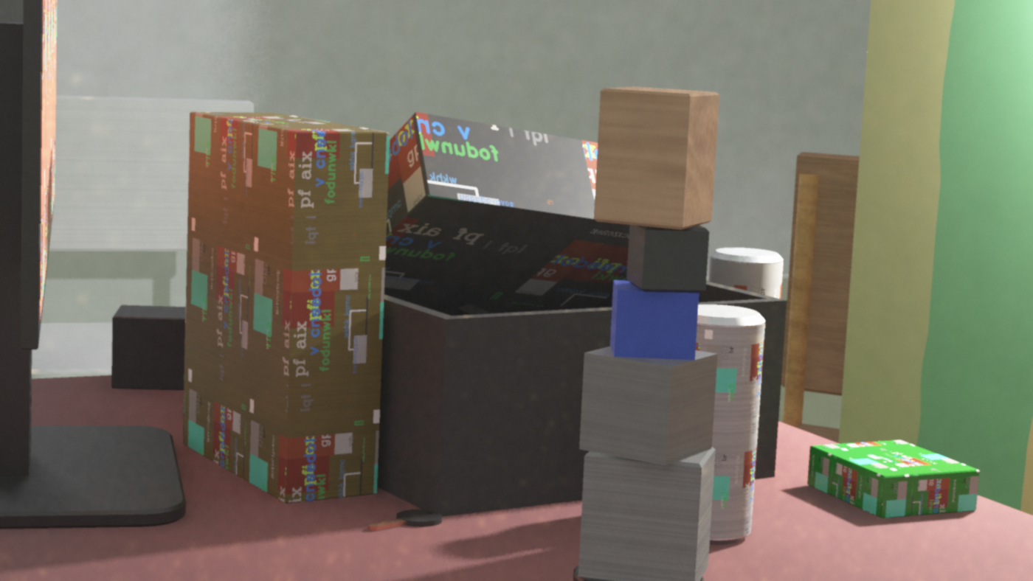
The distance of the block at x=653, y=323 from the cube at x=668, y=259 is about 2.8 centimeters.
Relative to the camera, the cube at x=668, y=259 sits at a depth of 77.8 centimeters.
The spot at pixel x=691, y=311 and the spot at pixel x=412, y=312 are 39.3 centimeters apart.
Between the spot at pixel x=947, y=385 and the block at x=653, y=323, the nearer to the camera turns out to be the block at x=653, y=323.
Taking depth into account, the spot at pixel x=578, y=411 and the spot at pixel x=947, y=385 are 64.1 centimeters apart.
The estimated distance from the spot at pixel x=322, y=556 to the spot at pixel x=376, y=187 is 23.4 centimeters.
